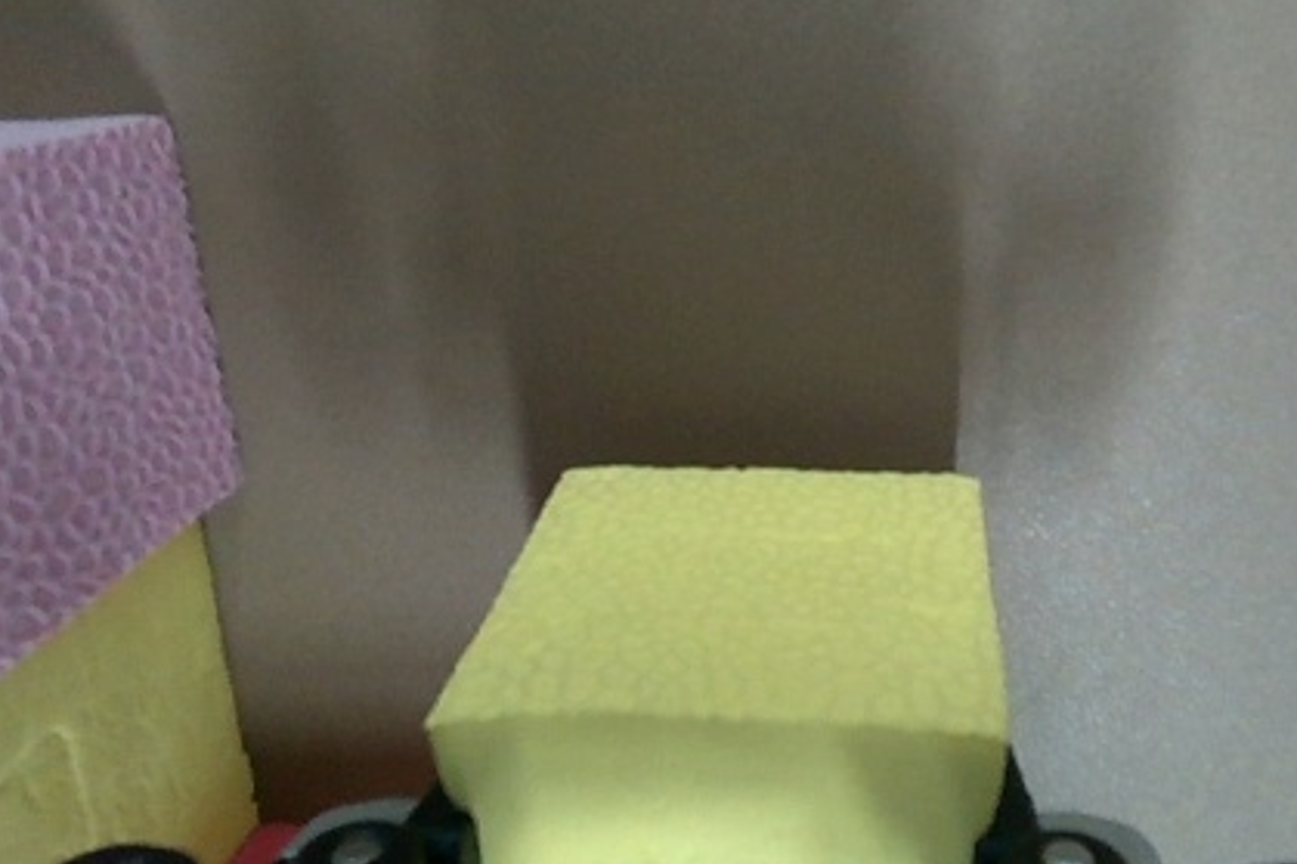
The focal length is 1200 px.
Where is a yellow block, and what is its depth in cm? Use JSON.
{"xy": [722, 716], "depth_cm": 11.8}
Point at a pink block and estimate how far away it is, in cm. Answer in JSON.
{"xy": [26, 413], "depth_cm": 14.7}
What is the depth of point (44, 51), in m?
0.18
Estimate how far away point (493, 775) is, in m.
0.12
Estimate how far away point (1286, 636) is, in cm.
19.0
